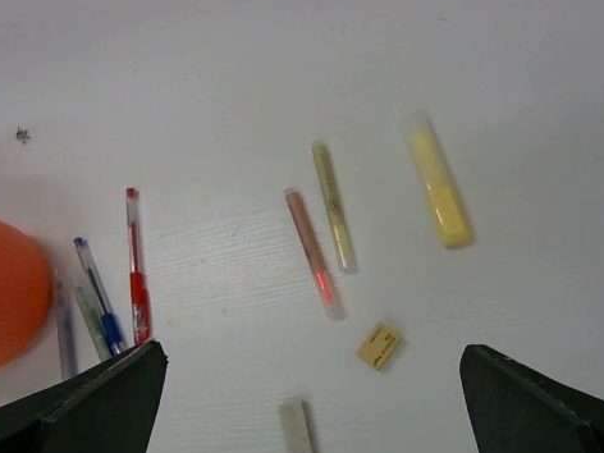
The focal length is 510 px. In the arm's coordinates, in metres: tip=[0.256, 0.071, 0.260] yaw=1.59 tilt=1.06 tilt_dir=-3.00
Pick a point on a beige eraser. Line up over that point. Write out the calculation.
Beige eraser: at (378, 344)
Spot straight below the gripper: (386, 372)
Offset right in the picture ≈ -0.005 m
Offset up in the picture ≈ 0.021 m
Picture right, in the arm's axes = (cos(yaw), sin(yaw)) = (cos(1.59), sin(1.59)) = (-0.019, 1.000)
Picture up, in the arm's axes = (-sin(yaw), cos(yaw)) = (-1.000, -0.019)
Move = offset right × picture right + offset up × picture up = -0.005 × (-0.019, 1.000) + 0.021 × (-1.000, -0.019) = (-0.021, -0.005) m
Goal = tip + move = (0.256, 0.071) + (-0.021, -0.005) = (0.235, 0.066) m
Distance to move = √((-0.021)² + (-0.005)²) = 0.022 m
Lined up already (within 0.02 m)? 0.022 ≥ 0.02, so no
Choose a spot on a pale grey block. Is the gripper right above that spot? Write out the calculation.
Pale grey block: at (298, 435)
Spot straight below the gripper: (386, 372)
Offset right in the picture ≈ -0.068 m
Offset up in the picture ≈ -0.049 m
Picture right, in the arm's axes = (cos(yaw), sin(yaw)) = (cos(1.59), sin(1.59)) = (-0.019, 1.000)
Picture up, in the arm's axes = (-sin(yaw), cos(yaw)) = (-1.000, -0.019)
Move = offset right × picture right + offset up × picture up = -0.068 × (-0.019, 1.000) + (-0.049) × (-1.000, -0.019) = (0.050, -0.067) m
Goal = tip + move = (0.256, 0.071) + (0.050, -0.067) = (0.306, 0.004) m
Distance to move = √(0.050² + (-0.067)²) = 0.084 m
Lined up (within 0.02 m)? 0.084 ≥ 0.02, so no
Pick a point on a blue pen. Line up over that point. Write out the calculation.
Blue pen: at (97, 293)
Spot straight below the gripper: (386, 372)
Offset right in the picture ≈ -0.262 m
Offset up in the picture ≈ 0.073 m
Picture right, in the arm's axes = (cos(yaw), sin(yaw)) = (cos(1.59), sin(1.59)) = (-0.019, 1.000)
Picture up, in the arm's axes = (-sin(yaw), cos(yaw)) = (-1.000, -0.019)
Move = offset right × picture right + offset up × picture up = -0.262 × (-0.019, 1.000) + 0.073 × (-1.000, -0.019) = (-0.068, -0.263) m
Goal = tip + move = (0.256, 0.071) + (-0.068, -0.263) = (0.188, -0.192) m
Distance to move = √((-0.068)² + (-0.263)²) = 0.272 m
Lined up already (within 0.02 m)? 0.272 ≥ 0.02, so no
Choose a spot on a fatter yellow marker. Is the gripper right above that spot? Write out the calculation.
Fatter yellow marker: at (438, 183)
Spot straight below the gripper: (386, 372)
Offset right in the picture ≈ 0.047 m
Offset up in the picture ≈ 0.148 m
Picture right, in the arm's axes = (cos(yaw), sin(yaw)) = (cos(1.59), sin(1.59)) = (-0.019, 1.000)
Picture up, in the arm's axes = (-sin(yaw), cos(yaw)) = (-1.000, -0.019)
Move = offset right × picture right + offset up × picture up = 0.047 × (-0.019, 1.000) + 0.148 × (-1.000, -0.019) = (-0.149, 0.044) m
Goal = tip + move = (0.256, 0.071) + (-0.149, 0.044) = (0.107, 0.115) m
Distance to move = √((-0.149)² + 0.044²) = 0.155 m
Lined up (within 0.02 m)? 0.155 ≥ 0.02, so no
